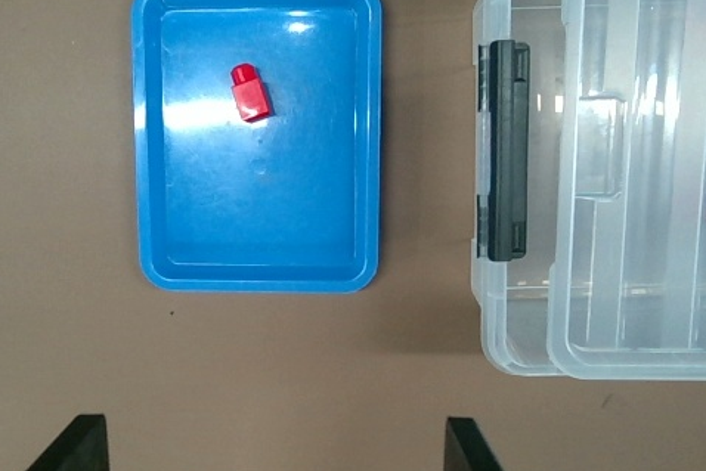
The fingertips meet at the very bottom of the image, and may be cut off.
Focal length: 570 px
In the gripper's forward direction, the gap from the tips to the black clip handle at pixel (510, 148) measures 11.7 in.
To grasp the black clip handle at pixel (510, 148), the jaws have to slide right.
